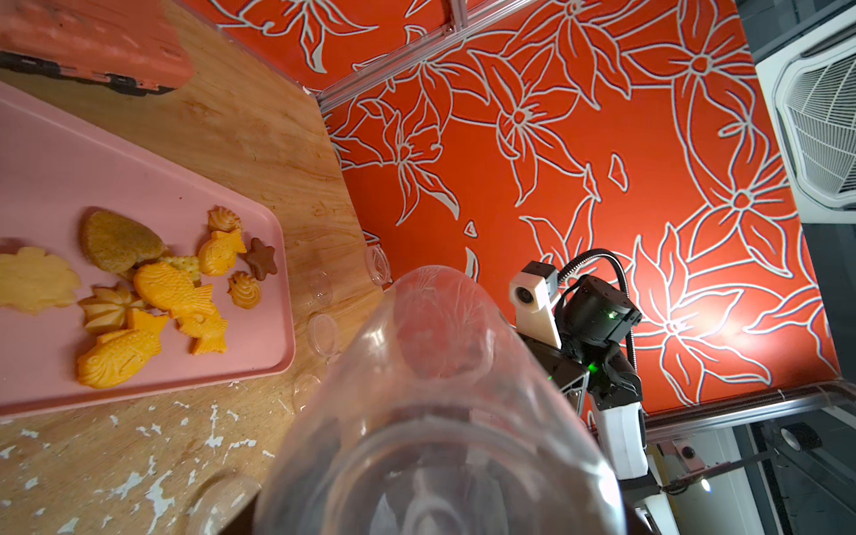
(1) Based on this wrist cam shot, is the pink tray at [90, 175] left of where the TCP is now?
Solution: Yes
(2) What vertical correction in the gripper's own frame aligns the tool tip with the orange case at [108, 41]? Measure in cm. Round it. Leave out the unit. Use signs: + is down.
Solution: -13
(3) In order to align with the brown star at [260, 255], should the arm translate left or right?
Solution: left
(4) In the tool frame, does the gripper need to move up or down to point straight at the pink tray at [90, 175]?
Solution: up
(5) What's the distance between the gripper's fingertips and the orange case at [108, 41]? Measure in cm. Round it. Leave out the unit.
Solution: 39
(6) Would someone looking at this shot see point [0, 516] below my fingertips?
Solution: Yes
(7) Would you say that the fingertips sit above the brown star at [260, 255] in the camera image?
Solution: No
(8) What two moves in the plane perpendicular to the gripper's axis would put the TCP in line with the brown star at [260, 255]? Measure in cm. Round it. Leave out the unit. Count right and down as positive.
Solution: (-22, 8)
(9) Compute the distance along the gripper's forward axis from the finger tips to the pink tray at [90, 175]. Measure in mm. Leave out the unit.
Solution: 199
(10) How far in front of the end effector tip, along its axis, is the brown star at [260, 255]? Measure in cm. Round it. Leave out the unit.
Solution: 28
